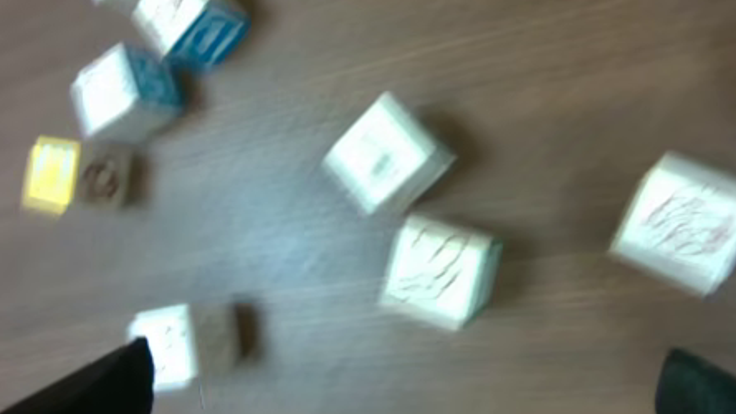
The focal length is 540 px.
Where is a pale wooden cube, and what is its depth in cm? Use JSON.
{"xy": [124, 86], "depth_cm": 23.9}
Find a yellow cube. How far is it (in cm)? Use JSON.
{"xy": [55, 153], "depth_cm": 24.9}
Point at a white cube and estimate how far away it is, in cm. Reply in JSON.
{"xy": [695, 209], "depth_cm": 15.9}
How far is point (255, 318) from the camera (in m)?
0.241
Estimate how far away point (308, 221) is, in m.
0.236
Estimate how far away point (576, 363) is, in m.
0.194
